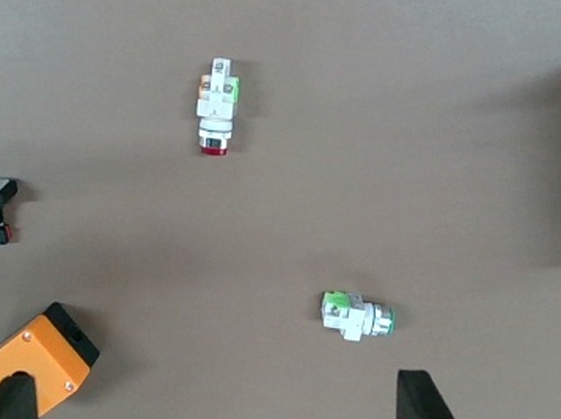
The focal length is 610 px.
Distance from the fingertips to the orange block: 0.427 meters.
